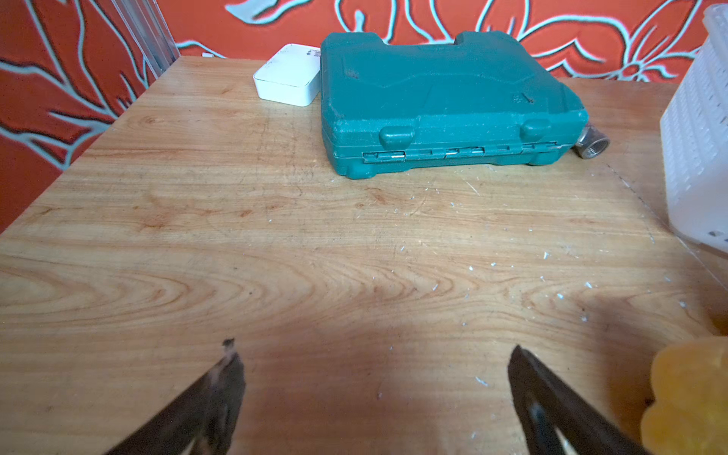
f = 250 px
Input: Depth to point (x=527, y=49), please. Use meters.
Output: approximately 0.391 meters
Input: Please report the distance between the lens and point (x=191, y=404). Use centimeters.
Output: approximately 7.2 centimeters
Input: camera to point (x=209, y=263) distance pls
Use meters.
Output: approximately 0.185 meters
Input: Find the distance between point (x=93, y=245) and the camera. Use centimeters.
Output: approximately 19.0 centimeters
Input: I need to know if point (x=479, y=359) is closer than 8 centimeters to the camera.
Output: no
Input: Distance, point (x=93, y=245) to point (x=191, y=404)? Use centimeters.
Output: approximately 19.8 centimeters
